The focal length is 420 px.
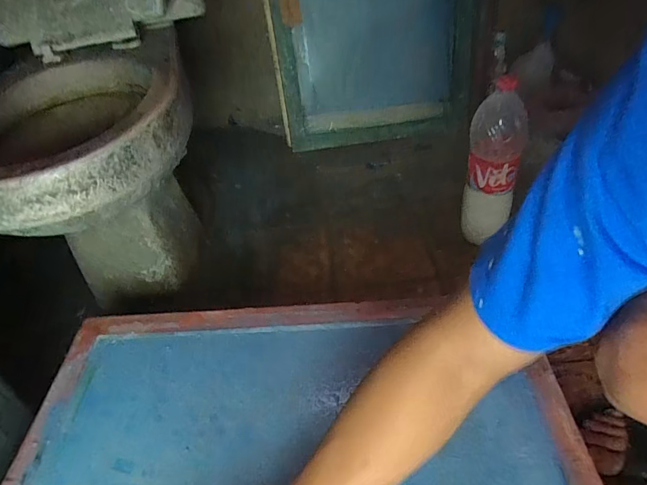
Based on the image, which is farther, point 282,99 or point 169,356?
point 282,99

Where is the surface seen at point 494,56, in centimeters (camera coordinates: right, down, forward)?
(49.0, -53.4, 121.6)

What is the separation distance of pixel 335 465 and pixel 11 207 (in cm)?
46.4

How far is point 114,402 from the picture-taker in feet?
1.855

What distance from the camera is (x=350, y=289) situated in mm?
823

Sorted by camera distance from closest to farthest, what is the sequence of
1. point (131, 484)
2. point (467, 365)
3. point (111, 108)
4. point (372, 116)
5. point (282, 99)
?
point (467, 365)
point (131, 484)
point (111, 108)
point (282, 99)
point (372, 116)

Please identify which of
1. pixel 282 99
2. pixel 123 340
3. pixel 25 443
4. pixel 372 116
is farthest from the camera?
pixel 372 116

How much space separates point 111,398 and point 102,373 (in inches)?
1.71

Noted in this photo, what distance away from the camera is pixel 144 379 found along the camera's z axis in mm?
587

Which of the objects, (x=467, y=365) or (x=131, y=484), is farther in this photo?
(x=131, y=484)

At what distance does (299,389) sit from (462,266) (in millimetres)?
407

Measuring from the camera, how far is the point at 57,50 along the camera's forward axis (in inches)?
29.17

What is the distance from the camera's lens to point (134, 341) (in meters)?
0.633

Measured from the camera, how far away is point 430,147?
1063 mm

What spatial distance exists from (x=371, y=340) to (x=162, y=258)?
1.368 feet

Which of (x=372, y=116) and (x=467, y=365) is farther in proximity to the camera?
(x=372, y=116)

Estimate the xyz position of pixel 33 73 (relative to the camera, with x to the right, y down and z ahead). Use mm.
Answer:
(-519, -304, 759)

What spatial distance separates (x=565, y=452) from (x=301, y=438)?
28.9 cm

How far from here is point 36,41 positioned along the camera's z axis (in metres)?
0.737

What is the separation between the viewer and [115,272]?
2.557 ft

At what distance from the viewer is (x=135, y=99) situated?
0.765 metres

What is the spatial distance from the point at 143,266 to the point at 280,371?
36.0 centimetres

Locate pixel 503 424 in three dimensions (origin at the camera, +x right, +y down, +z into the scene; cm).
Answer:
(20.5, 20.9, 48.4)
